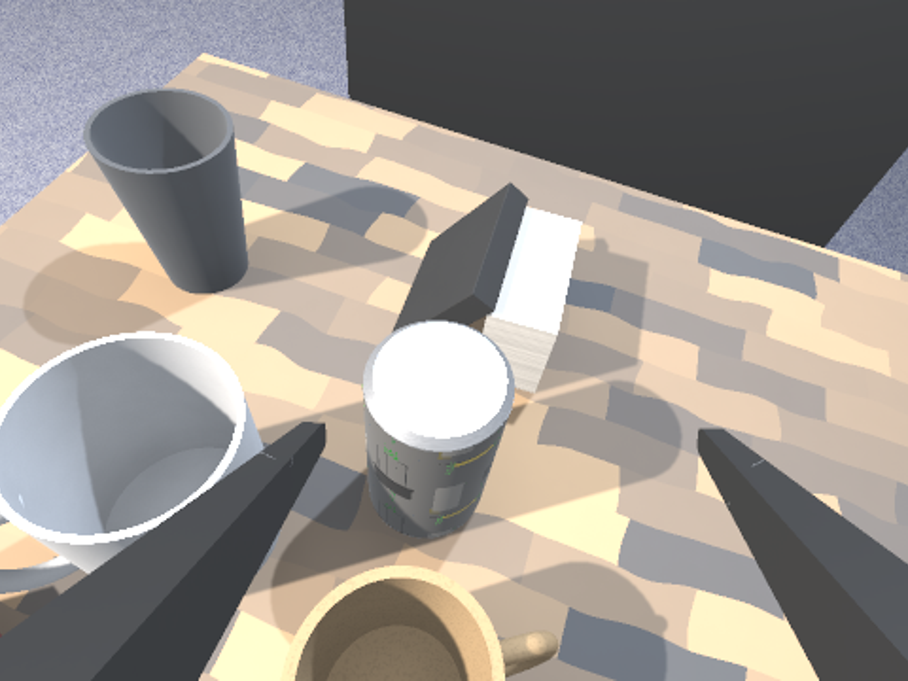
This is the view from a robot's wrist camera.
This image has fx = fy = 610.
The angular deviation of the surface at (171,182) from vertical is 5 deg.
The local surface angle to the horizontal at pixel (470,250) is 56 deg.
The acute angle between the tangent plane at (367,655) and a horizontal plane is 0 deg.
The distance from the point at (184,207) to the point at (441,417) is 208 mm.
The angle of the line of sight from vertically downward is 35 deg.
